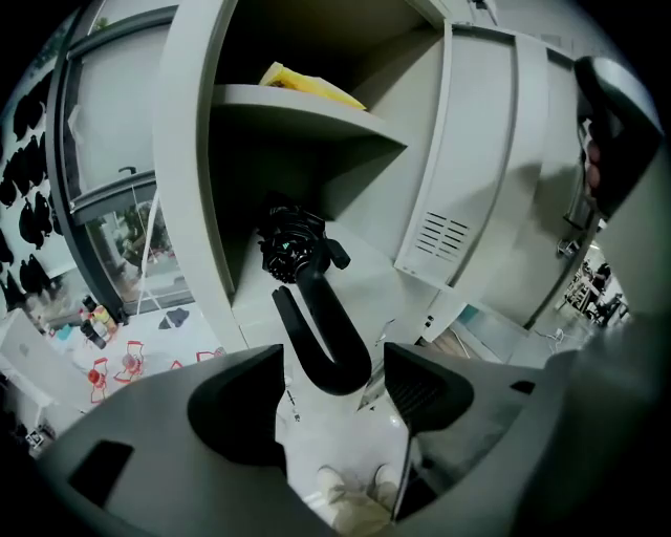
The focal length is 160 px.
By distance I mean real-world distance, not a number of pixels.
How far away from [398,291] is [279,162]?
0.460 meters

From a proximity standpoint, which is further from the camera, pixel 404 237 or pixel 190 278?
pixel 404 237

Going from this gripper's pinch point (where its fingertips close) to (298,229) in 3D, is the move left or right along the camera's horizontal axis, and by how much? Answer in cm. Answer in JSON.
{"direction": "left", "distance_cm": 5.4}

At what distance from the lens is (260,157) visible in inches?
14.02

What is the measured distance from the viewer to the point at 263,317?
171 mm

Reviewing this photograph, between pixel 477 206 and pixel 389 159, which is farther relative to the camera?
pixel 389 159

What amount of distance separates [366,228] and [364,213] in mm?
33

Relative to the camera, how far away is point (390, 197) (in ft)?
0.864

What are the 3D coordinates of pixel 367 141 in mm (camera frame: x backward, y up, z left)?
(-271, 261, -65)

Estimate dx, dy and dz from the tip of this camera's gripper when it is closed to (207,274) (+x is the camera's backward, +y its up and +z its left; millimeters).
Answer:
(-15, 47, 130)

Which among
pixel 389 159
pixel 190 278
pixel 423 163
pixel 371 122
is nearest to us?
pixel 190 278

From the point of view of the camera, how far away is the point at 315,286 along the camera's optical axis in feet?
0.385

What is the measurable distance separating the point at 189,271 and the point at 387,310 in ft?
1.111

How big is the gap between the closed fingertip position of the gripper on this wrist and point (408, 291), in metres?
0.268

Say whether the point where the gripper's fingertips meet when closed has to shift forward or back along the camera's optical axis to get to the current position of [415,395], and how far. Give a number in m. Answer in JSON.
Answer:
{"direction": "back", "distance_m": 0.056}

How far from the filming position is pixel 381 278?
252 millimetres

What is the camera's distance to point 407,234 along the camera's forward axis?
0.231 meters

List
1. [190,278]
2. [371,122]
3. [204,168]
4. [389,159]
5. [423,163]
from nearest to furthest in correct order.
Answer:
[204,168]
[190,278]
[371,122]
[423,163]
[389,159]

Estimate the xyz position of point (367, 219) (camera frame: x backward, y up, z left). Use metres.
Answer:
(-0.325, 0.102, -0.067)

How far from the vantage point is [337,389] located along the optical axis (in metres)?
0.080

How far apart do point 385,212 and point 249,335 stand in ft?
0.968

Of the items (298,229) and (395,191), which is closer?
(298,229)

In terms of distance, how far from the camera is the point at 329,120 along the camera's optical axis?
153mm

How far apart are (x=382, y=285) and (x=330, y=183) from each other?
32.4 centimetres

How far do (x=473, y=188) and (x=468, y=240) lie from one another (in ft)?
0.236

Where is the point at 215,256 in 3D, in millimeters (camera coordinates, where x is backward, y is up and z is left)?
(-125, 10, 111)

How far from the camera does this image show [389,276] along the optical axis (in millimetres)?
261
